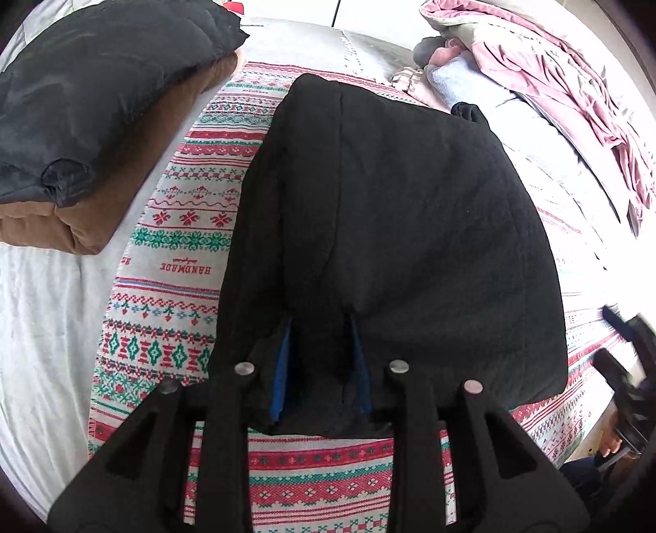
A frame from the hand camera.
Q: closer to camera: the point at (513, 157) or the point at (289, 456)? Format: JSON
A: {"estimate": "point at (289, 456)"}
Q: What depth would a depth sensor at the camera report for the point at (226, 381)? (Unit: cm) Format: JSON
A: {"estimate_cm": 6.9}
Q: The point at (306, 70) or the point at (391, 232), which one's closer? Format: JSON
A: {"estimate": "point at (391, 232)"}
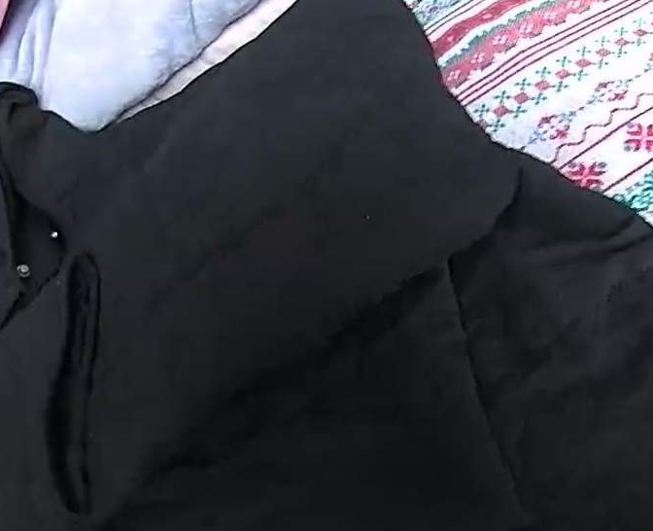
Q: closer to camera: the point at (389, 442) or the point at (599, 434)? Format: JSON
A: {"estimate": "point at (599, 434)"}
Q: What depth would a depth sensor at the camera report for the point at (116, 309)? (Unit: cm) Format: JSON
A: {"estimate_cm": 29.8}
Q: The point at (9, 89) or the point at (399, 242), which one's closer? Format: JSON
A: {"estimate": "point at (399, 242)"}
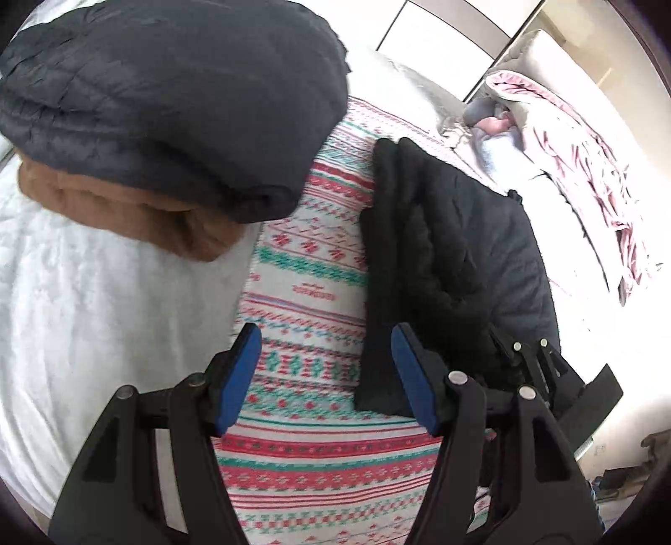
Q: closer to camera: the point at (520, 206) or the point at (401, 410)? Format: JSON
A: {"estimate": "point at (401, 410)"}
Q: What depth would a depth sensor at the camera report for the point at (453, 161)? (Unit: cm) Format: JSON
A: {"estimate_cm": 51.3}
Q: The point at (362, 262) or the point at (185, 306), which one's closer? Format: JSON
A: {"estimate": "point at (185, 306)"}
